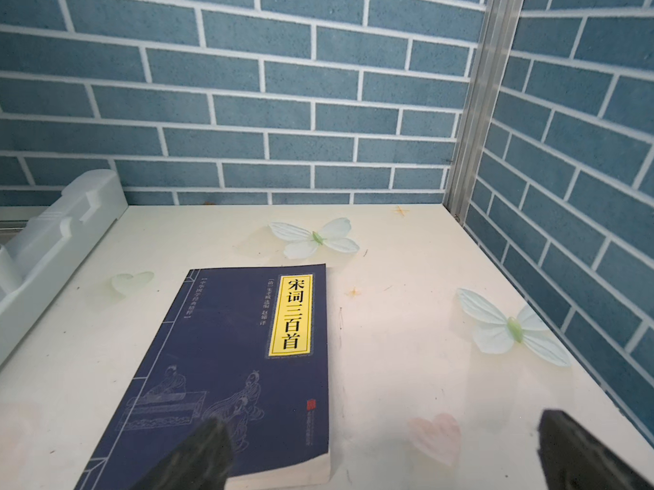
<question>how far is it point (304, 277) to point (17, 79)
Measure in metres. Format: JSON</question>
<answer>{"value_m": 0.388}</answer>
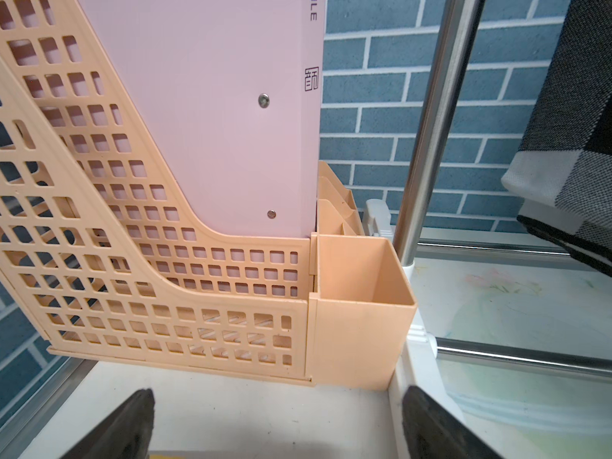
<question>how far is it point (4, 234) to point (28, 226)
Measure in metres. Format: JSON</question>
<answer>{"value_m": 0.037}</answer>
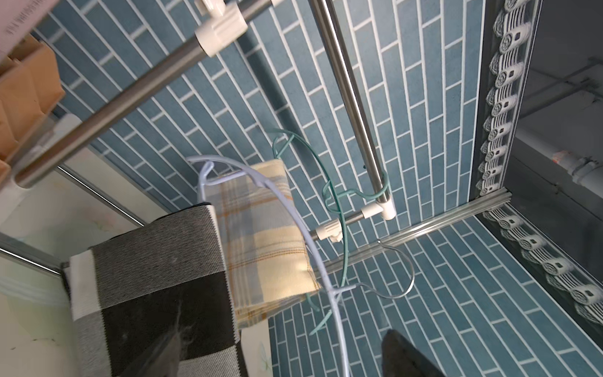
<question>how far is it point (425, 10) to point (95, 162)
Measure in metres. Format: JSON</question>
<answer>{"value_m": 0.722}</answer>
